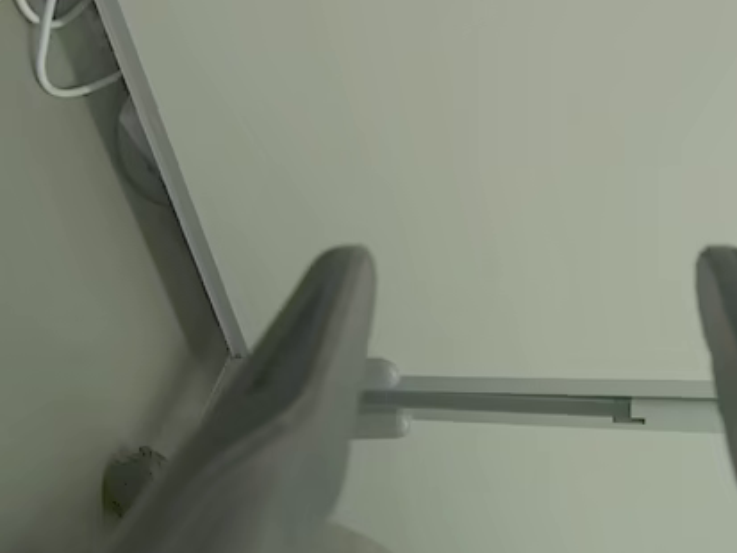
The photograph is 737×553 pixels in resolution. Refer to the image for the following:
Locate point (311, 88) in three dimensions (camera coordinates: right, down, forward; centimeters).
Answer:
(-4.7, -16.1, 76.3)

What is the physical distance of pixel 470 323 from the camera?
89.1cm

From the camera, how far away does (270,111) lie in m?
0.792

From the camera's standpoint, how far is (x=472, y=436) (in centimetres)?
100.0

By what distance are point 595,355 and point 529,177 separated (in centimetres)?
22.4

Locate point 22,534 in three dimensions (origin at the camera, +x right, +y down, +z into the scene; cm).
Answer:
(-27.7, 21.0, 80.6)

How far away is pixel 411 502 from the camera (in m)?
1.099

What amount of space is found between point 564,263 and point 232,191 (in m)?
0.319

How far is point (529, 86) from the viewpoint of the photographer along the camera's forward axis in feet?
2.310

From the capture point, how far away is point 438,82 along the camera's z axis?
0.726 metres

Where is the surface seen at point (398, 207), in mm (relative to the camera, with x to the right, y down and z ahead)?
(30, -64, 822)

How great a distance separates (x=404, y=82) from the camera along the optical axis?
2.411 ft

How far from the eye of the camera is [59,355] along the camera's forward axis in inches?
33.11

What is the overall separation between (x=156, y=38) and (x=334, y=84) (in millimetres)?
154

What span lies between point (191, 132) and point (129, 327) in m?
0.223

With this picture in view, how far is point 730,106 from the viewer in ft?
2.174

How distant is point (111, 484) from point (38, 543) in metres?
0.095

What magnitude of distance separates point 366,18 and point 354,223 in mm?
209
